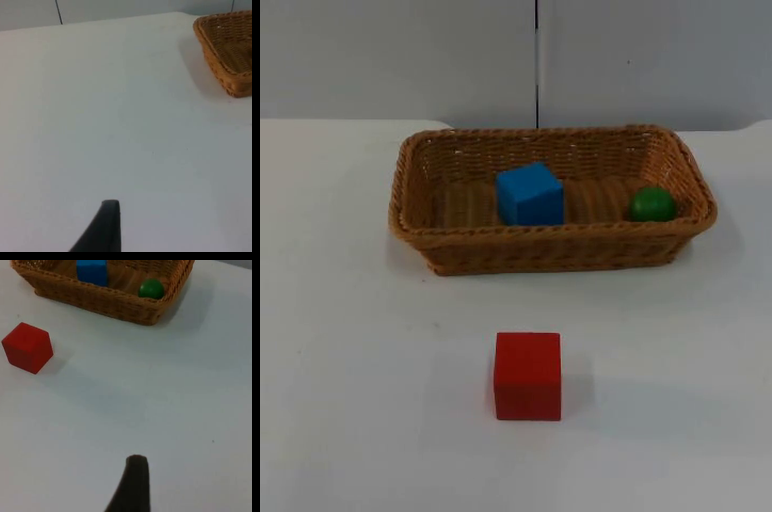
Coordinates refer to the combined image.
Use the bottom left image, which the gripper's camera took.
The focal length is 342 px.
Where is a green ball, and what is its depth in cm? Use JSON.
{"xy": [152, 289], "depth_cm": 57.1}
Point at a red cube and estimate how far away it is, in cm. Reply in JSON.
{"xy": [28, 347], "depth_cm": 48.3}
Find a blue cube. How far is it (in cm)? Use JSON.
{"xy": [91, 266], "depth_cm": 59.1}
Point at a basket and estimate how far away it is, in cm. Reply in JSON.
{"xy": [109, 304], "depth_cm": 57.2}
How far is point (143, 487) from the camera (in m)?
0.094
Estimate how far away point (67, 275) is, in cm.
67.0
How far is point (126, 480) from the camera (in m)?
0.098
